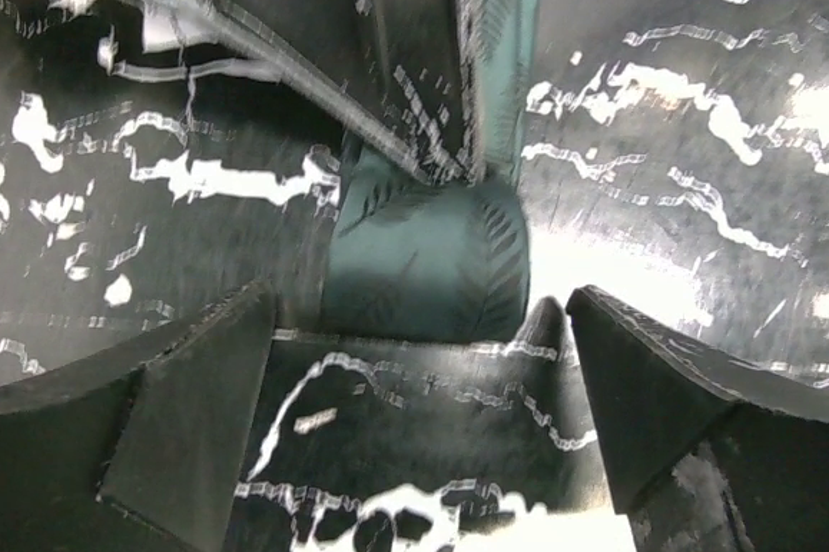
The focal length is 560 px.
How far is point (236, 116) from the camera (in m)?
0.165
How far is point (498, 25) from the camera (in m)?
0.130
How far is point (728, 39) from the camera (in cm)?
18.3
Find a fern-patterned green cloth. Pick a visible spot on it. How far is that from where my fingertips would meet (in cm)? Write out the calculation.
Where the fingertips would meet: pixel (425, 299), depth ≈ 14.9 cm
Fern-patterned green cloth: pixel (428, 263), depth ≈ 12.6 cm
Ahead = object depth - fingertip depth = 12.6 - 14.9 = -2.3 cm
Right of the fingertips ≈ 0.1 cm
Down from the fingertips ≈ -1.1 cm
Straight-line distance = √(ahead² + right² + down²) = √((-2.3)² + 0.1² + (-1.1)²) = 2.6 cm
